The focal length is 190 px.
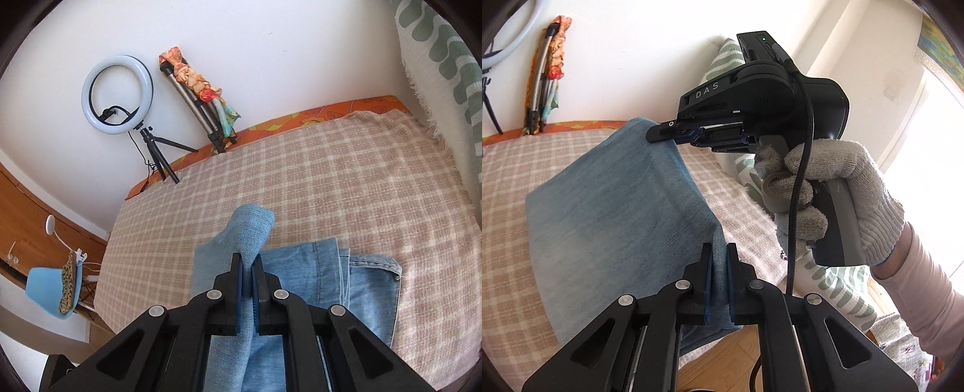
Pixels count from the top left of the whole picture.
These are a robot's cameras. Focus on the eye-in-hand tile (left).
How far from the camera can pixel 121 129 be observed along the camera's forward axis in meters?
0.42

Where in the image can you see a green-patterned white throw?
(446, 66)

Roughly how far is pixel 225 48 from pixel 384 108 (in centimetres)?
40.4

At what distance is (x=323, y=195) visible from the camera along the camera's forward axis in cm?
28.7

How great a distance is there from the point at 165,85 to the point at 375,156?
52.4 cm

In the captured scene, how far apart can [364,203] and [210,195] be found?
325 mm

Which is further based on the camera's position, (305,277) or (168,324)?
(305,277)

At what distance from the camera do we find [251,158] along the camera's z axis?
16.69 inches

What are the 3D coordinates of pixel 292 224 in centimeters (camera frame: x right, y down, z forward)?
(7.7, 2.7, 29.0)

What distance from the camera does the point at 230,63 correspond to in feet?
1.13

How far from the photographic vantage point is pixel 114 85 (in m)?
0.36

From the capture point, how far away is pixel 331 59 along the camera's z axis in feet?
0.97

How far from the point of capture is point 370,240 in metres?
0.21

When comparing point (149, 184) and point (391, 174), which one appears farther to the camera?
point (149, 184)

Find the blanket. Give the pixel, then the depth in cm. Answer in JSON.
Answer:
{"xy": [301, 181], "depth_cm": 32.4}

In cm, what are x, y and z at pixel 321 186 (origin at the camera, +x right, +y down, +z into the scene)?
(13.2, -3.7, 29.7)

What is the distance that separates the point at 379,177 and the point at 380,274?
0.17m

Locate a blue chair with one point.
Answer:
(54,292)

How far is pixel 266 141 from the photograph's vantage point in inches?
17.05

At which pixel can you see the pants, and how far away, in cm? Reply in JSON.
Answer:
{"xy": [355, 289], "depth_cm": 17.2}

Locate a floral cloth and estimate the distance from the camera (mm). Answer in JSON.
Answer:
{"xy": [199, 86], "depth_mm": 347}

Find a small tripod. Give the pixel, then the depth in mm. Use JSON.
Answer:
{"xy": [117, 93], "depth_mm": 384}

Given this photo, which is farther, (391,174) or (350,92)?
(350,92)
